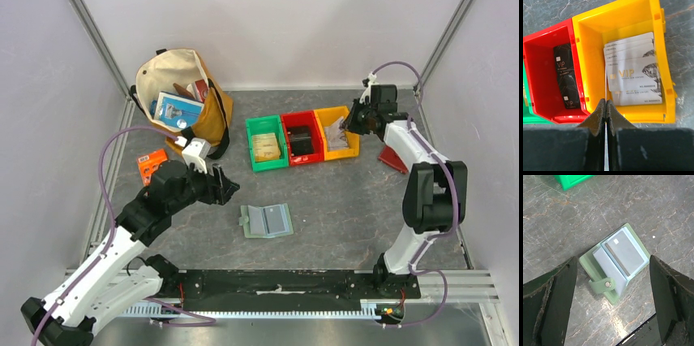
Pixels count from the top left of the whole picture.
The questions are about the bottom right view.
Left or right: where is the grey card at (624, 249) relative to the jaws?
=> right
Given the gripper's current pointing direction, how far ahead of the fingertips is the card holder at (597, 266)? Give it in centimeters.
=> 9.7
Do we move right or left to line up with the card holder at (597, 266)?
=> left
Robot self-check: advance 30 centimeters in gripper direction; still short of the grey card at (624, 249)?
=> No
